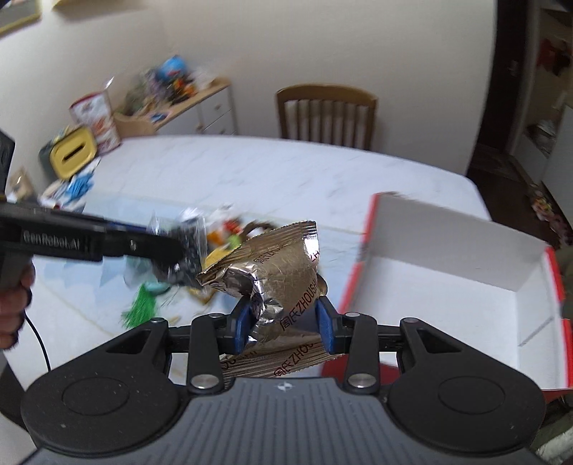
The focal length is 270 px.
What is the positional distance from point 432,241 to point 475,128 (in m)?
1.134

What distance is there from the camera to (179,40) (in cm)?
108.3

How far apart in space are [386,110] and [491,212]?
3.987 feet

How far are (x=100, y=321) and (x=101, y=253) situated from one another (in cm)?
30.2

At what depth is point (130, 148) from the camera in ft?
2.552

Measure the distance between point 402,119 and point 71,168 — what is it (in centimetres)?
140.5

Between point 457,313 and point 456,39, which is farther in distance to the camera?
point 456,39

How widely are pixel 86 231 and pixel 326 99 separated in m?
1.172

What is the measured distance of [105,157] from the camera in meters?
0.766

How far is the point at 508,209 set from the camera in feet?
5.114

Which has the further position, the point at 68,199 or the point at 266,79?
the point at 266,79

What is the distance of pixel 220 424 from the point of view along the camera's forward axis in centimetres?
4.2

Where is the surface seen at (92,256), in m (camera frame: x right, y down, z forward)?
(-0.101, 0.009, 0.115)

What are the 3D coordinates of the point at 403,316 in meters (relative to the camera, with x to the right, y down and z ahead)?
(0.154, 0.101, 0.315)

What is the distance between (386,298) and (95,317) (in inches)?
17.20

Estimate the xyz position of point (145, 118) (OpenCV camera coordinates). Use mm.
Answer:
(-497, -431, 798)

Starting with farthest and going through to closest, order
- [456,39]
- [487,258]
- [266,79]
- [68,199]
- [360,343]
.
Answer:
[266,79]
[456,39]
[68,199]
[487,258]
[360,343]

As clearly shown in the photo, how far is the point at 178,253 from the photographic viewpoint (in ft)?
0.590

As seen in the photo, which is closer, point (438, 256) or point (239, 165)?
point (438, 256)

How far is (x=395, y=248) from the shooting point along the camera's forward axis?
1.204ft

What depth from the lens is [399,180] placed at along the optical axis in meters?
0.531

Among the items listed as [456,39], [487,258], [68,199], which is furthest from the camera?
[456,39]

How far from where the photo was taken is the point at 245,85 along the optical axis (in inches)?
48.04
